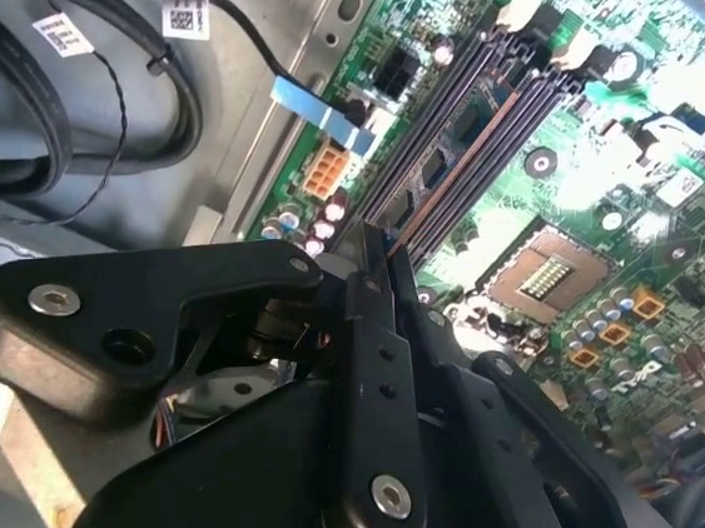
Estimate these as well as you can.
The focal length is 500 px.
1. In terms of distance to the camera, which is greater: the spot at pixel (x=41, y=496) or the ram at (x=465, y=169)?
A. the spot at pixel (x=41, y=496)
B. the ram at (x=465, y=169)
B
